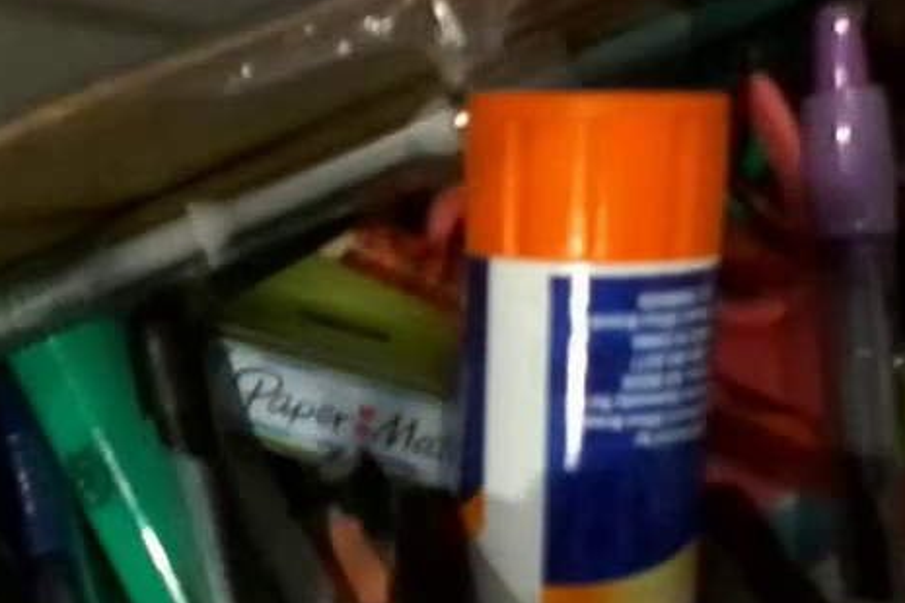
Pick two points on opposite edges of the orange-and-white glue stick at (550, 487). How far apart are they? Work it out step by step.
Physical size ≈ 2.3 cm
Edges: (460, 483), (697, 495)
Apparent size = √((697 - 460)² + (495 - 483)²) = 237 px
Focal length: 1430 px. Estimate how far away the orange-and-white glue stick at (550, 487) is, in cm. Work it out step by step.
Depth = focal length × physical size / apparent size = 1430 × 2.3 / 237 = 13.9 cm
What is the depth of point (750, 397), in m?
0.176
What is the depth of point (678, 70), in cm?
17.1
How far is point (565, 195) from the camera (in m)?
0.131
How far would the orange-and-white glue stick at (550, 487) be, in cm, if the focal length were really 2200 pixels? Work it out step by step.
Depth = focal length × physical size / apparent size = 2200 × 2.3 / 237 = 21.4 cm
